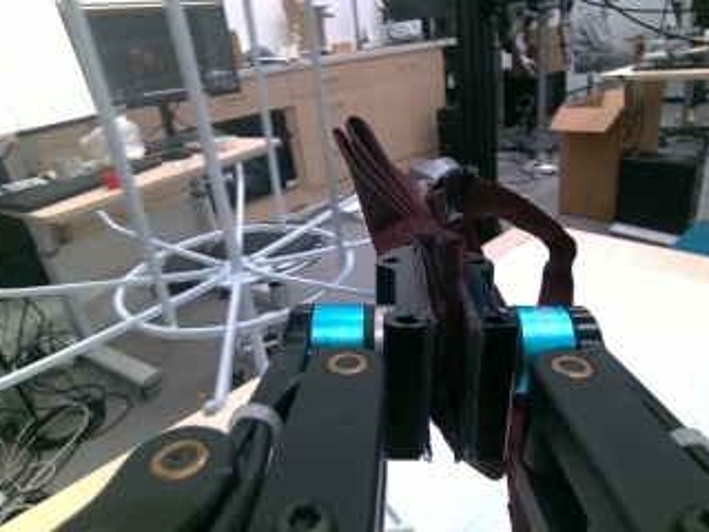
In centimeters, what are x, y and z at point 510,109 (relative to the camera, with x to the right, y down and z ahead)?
(116.6, -116.3, 351.0)

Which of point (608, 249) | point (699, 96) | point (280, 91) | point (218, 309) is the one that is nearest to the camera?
point (608, 249)

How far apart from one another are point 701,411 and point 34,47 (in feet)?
5.57

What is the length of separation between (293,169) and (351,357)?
284.7 centimetres

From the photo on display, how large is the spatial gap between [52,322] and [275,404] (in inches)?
90.77

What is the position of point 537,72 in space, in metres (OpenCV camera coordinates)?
(1.271, -1.346, 3.255)

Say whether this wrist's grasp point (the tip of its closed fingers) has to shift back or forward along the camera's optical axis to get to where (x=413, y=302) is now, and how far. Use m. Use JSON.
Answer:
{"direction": "back", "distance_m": 0.024}

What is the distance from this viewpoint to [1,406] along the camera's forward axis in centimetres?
140.4

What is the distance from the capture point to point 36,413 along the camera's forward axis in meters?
1.49

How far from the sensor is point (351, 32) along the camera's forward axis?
126.23 inches

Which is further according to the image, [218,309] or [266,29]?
[266,29]

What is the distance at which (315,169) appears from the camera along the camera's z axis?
9.516ft

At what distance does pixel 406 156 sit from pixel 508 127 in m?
0.87

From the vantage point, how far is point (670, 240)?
1.83 meters

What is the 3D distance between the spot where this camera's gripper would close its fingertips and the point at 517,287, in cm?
48.3

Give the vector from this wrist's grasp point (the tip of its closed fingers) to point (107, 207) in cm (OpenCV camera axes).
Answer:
(-64.7, -15.8, 115.6)

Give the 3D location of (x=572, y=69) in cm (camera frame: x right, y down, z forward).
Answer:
(160.0, -143.7, 341.4)

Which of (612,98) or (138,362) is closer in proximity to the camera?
(138,362)

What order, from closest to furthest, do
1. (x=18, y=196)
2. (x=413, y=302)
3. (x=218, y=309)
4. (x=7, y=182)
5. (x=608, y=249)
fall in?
(x=413, y=302), (x=608, y=249), (x=18, y=196), (x=7, y=182), (x=218, y=309)

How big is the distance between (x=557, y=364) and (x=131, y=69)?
6.112ft

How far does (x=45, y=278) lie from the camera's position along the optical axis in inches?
94.13

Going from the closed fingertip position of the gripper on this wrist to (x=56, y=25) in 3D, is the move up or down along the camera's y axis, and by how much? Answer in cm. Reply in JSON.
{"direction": "up", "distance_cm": 69.1}

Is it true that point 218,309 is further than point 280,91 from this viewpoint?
No

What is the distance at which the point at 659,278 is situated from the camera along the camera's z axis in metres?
0.53

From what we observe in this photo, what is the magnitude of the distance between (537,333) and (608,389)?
0.02 metres

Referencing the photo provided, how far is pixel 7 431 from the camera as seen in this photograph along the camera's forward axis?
1407mm

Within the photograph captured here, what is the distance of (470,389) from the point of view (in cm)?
8.4
